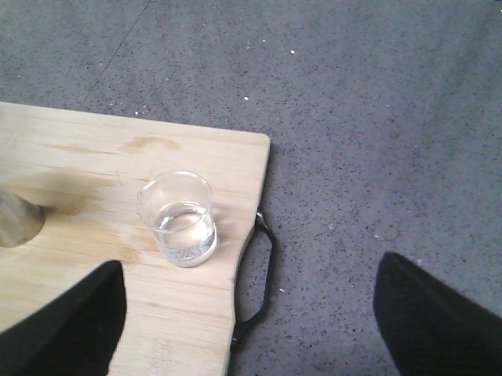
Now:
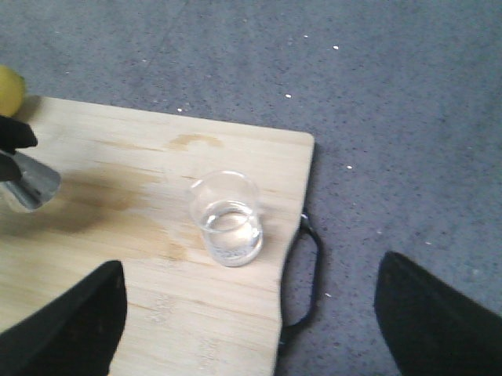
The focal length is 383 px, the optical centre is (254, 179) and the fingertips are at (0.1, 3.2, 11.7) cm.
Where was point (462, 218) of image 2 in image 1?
[408, 211]
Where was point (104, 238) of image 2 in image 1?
[55, 244]
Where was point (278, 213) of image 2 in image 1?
[233, 212]
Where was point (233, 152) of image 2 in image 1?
[189, 153]
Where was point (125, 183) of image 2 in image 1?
[77, 188]
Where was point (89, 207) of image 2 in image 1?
[38, 213]
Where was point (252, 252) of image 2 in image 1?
[206, 252]
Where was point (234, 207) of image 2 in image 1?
[189, 207]
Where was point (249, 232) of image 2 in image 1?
[204, 232]
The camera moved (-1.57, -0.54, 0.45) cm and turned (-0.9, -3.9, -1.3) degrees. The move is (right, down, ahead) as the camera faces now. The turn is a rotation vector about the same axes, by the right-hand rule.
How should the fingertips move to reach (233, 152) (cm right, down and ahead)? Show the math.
In image 1: (189, 153)
Lens distortion: small
Corrected for the turn = (189, 153) rotated by (0.9, 3.9, 1.3) degrees = (216, 146)
Parallax in x = 216 - 233 = -17 px
Pixels from centre = 216 - 254 = -38 px
Depth = (focal length * move right - pixels from centre * move ahead) / parallax = (383 * (-1.57) - (-38) * 0.45) / (-17) = (-601.31 - (-17.1)) / (-17) = -584.21 / (-17) = 34.4 cm
Right of the camera = (x - centre x) * depth / focal length = (233 - 254) * 34.4 / 383 = -1.9 cm
Down from the camera = (y - centre y) * depth / focal length = (152 - 179) * 34.4 / 383 = -2.4 cm
Offset = (right, down, depth) - fingertips = (-1.9, -2.4, 34.4) - (0.1, 3.2, 11.7) = (-2.0, -5.6, 22.7) cm
Would closing now pinch that exact spot? no
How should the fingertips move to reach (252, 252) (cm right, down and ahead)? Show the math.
In image 1: (206, 252)
Lens distortion: small
Corrected for the turn = (206, 252) rotated by (0.9, 3.9, 1.3) degrees = (231, 245)
Parallax in x = 231 - 252 = -21 px
Pixels from centre = 231 - 254 = -23 px
Depth = (focal length * move right - pixels from centre * move ahead) / parallax = (383 * (-1.57) - (-23) * 0.45) / (-21) = (-601.31 - (-10.35)) / (-21) = -590.96 / (-21) = 28.1 cm
Right of the camera = (x - centre x) * depth / focal length = (252 - 254) * 28.1 / 383 = -0.1 cm
Down from the camera = (y - centre y) * depth / focal length = (252 - 179) * 28.1 / 383 = 5.4 cm
Offset = (right, down, depth) - fingertips = (-0.1, 5.4, 28.1) - (0.1, 3.2, 11.7) = (-0.2, 2.2, 16.4) cm
Would closing now pinch that exact spot? no
